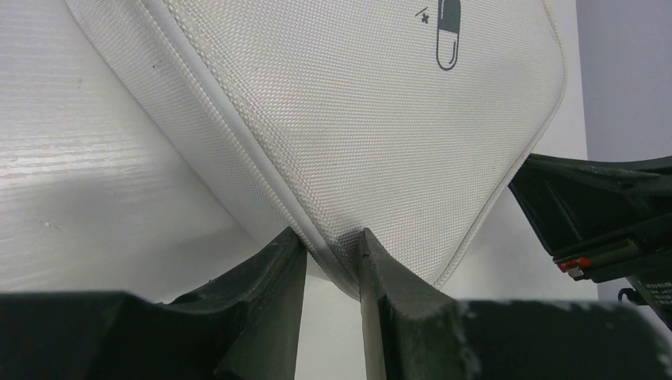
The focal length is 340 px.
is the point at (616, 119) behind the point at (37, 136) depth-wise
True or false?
True.
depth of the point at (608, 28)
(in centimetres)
54
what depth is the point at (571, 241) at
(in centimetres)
24
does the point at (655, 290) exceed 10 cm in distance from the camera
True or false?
True.
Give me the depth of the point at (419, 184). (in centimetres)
17
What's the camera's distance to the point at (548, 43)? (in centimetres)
25
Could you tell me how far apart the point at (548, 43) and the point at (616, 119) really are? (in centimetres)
43
